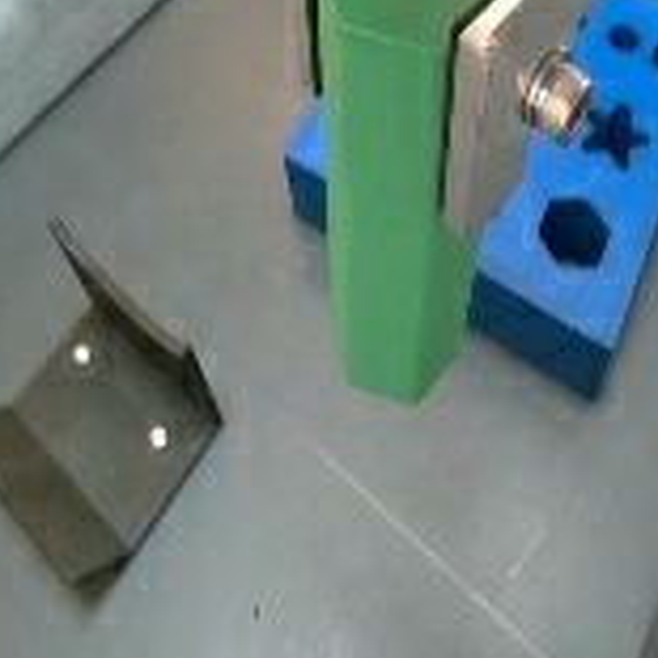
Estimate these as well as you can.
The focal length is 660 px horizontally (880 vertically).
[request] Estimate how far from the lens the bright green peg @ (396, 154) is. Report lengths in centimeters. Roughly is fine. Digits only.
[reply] 13
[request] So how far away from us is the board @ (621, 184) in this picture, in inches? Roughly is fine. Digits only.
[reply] 16
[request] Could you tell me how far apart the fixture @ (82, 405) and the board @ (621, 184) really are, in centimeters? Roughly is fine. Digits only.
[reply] 36
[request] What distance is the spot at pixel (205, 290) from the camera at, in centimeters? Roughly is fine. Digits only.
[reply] 47
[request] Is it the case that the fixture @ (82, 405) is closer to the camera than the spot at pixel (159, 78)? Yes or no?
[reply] Yes.
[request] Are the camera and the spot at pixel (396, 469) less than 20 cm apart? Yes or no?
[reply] No.
